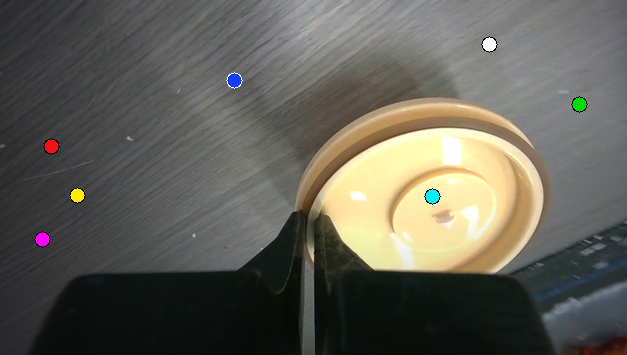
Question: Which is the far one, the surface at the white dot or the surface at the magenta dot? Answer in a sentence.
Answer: The surface at the magenta dot is farther.

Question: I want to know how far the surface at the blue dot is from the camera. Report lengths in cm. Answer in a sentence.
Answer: I'd say 14.9cm.

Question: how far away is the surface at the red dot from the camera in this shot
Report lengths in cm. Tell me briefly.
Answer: Estimated at 15.3cm.

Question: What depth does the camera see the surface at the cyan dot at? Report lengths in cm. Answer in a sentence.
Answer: I'd say 13.8cm.

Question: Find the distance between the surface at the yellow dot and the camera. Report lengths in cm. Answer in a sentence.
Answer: It's 17.1cm away.

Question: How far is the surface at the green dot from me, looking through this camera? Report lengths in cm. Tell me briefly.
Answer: Roughly 19.2cm.

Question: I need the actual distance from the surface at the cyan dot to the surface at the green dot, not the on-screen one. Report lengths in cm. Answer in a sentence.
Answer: It's about 13.4cm.

